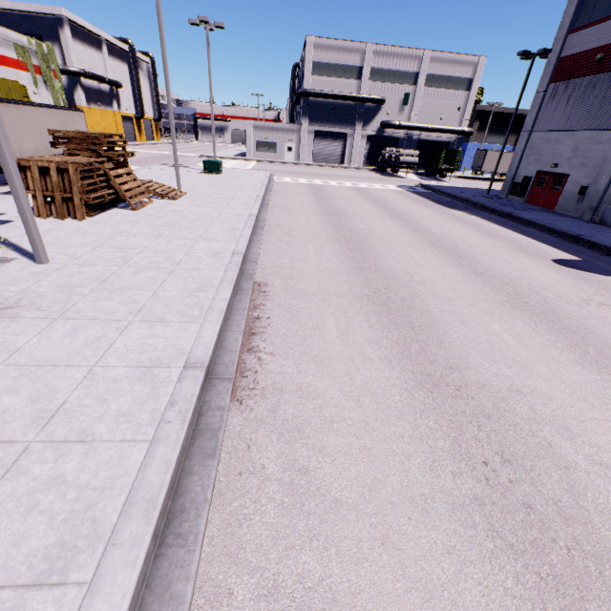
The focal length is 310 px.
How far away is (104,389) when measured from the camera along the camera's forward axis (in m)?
4.02

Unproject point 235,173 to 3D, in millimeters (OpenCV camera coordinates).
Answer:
(-6209, -11699, 27031)

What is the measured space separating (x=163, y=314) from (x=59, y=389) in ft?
6.82

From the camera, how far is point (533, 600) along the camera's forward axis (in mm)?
2652

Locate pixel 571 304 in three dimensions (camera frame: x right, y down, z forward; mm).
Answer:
(7173, -39, 8242)

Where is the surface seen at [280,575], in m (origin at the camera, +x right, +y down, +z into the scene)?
(-0.22, 2.36, 2.67)

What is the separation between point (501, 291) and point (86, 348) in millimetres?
9807

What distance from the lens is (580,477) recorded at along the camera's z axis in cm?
372

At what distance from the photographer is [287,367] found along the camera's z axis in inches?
201

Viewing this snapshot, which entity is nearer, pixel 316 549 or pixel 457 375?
pixel 316 549

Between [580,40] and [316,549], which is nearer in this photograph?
[316,549]

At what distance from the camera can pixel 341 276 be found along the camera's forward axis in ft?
28.7

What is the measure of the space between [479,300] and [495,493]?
222 inches

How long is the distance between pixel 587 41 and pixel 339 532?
100 ft

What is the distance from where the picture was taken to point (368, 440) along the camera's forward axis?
3959 millimetres

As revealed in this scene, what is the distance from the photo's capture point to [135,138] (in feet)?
206

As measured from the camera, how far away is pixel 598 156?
1845 centimetres

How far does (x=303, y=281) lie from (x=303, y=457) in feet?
17.1

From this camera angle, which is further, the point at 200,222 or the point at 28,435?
the point at 200,222

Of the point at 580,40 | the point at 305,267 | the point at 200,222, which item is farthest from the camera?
the point at 580,40

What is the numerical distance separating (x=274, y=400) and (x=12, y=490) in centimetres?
280

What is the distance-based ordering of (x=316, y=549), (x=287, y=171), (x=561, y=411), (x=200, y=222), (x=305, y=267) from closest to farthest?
(x=316, y=549)
(x=561, y=411)
(x=305, y=267)
(x=200, y=222)
(x=287, y=171)

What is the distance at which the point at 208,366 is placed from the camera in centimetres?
468
